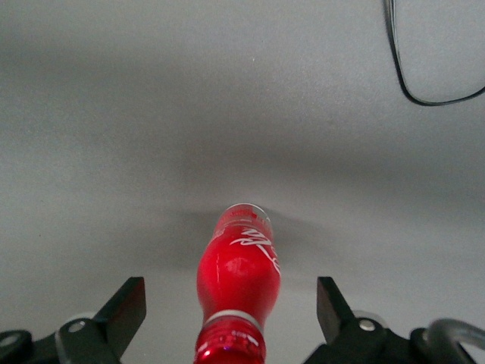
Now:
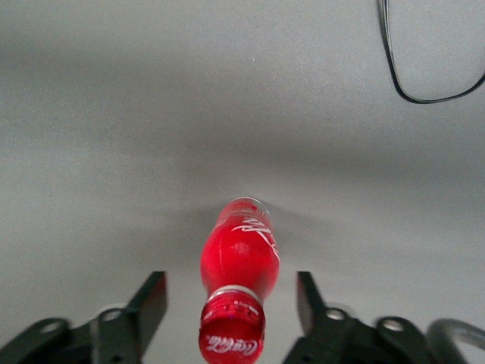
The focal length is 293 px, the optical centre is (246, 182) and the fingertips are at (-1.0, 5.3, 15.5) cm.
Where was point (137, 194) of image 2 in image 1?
[132, 200]
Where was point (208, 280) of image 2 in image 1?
[204, 301]
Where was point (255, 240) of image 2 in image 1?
[255, 255]
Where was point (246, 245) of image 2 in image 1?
[245, 261]
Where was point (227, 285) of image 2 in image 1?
[225, 309]
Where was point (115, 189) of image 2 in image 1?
[110, 195]
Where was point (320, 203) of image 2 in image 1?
[323, 209]
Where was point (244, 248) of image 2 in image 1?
[242, 265]
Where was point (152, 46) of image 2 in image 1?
[147, 45]
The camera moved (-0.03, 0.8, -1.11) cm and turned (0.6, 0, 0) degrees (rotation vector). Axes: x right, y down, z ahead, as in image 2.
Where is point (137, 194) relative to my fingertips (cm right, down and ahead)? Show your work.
Same point in image 1: (132, 200)
Lens distortion: small
With the camera's turn undone = (132, 200) rotated by (-0.6, 0, 0) degrees = (132, 203)
Disparity in y = 203 - 194 = 9 px, too small to triangulate
Depth by eye: about 29.4 cm
Right of the camera = (x - centre x) * depth / focal length = (137 - 246) * 29.4 / 293 = -10.9 cm
Down from the camera = (y - centre y) * depth / focal length = (194 - 182) * 29.4 / 293 = 1.2 cm
From the fingertips = (right, down, depth) - fingertips = (-10.9, 1.2, 29.4) - (-1.0, 5.3, 15.5) = (-9.9, -4.1, 13.9) cm
Is that point where the fingertips would close? no
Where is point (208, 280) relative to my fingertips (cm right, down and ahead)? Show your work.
Same point in image 1: (204, 301)
Lens distortion: small
With the camera's turn undone = (204, 301) rotated by (-0.6, 0, 0) degrees = (204, 305)
Disparity in y = 305 - 280 = 25 px
Pixels from centre = 305 - 182 = 123 px
Depth = (focal length * move down - pixels from centre * move ahead) / disparity = (293 * 0.8 - 123 * (-1.11)) / 25 = (234.4 - (-136.53)) / 25 = 370.93 / 25 = 14.8 cm
Right of the camera = (x - centre x) * depth / focal length = (208 - 246) * 14.8 / 293 = -1.9 cm
Down from the camera = (y - centre y) * depth / focal length = (280 - 182) * 14.8 / 293 = 5.0 cm
From the fingertips = (right, down, depth) - fingertips = (-1.9, 5.0, 14.8) - (-1.0, 5.3, 15.5) = (-0.9, -0.3, -0.7) cm
Is that point where the fingertips would close? yes
